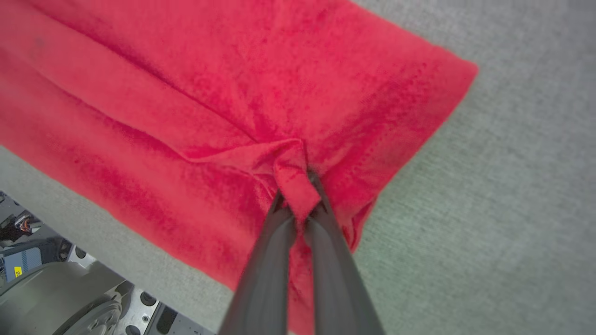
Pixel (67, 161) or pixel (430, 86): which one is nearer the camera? pixel (430, 86)
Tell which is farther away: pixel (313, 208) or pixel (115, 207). pixel (115, 207)
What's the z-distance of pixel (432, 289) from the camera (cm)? 10.2 cm
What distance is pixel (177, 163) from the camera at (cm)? 10.8 cm
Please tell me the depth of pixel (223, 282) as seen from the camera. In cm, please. 11.6 cm
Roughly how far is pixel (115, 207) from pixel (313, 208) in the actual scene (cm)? 10.6 cm
